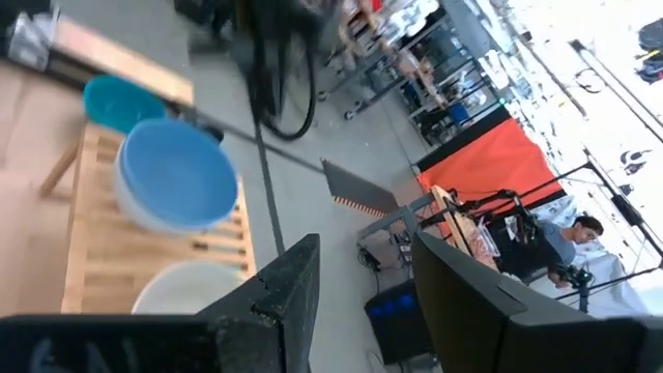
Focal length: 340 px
ok so the point at <2, 37> and the point at <329, 218>, which one is further away from the camera in this shot
=> The point at <329, 218>
Compare the depth of the point at <407, 25> and the point at <205, 280>. Which is farther?
=> The point at <407, 25>
Which is closer to where the photo was taken from, the point at <407, 35> or the point at <226, 69>?
=> The point at <226, 69>
Depth reading at the point at <614, 139>? Give it in meters.
=> 3.79 m
The point at <407, 25> from the point at <407, 35>, distance? Give it in meters.
=> 0.11 m
